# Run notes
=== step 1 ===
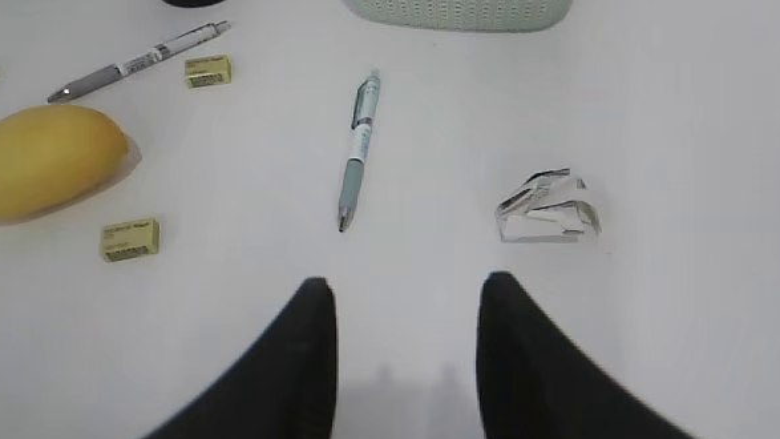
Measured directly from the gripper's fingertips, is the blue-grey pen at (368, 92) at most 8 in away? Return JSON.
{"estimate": false}
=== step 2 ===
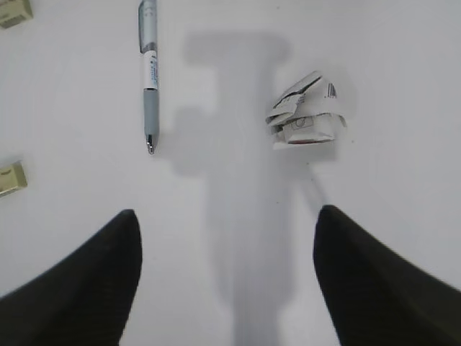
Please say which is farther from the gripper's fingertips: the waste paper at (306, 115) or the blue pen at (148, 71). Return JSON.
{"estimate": "blue pen"}
